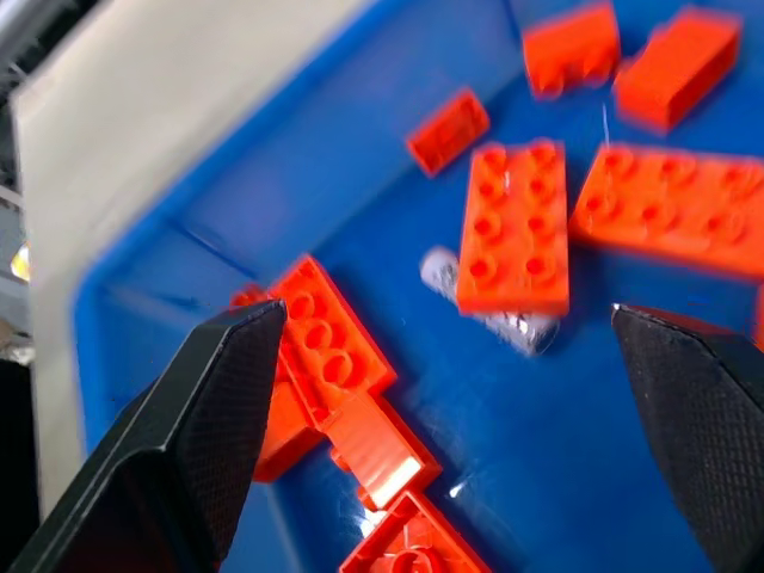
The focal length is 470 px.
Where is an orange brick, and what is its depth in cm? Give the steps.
Position in the image: (513, 262)
Edges: (463, 228), (565, 228)
Size in pixels = 565 − 463 = 102 px
True size ≈ 3.1 cm
Depth = focal length × true size / size in pixels = 470 × 3.1 / 102 = 14.3 cm
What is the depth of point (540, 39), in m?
0.175
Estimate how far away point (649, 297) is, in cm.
13.6
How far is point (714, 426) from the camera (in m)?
0.068
